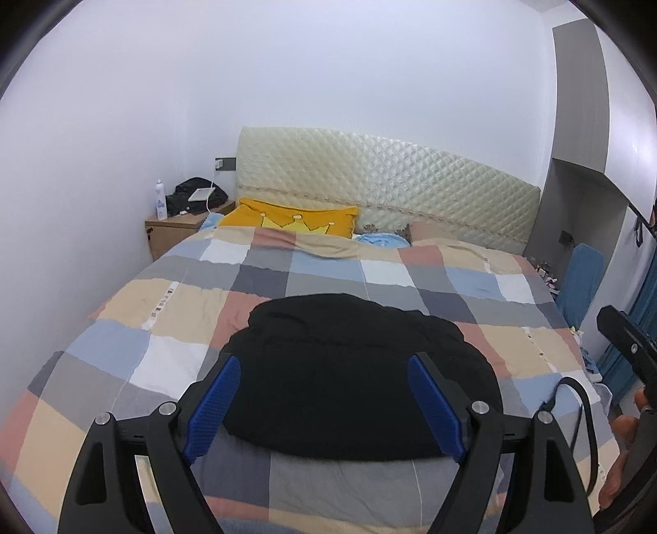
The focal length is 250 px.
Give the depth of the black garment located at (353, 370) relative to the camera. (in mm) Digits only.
375

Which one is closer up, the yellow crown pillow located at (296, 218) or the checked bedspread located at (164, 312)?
checked bedspread

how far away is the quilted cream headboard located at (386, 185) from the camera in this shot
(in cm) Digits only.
119.8

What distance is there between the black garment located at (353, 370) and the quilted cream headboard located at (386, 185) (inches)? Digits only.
42.6

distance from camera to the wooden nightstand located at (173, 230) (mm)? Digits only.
1169

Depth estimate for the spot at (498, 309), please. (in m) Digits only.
0.811

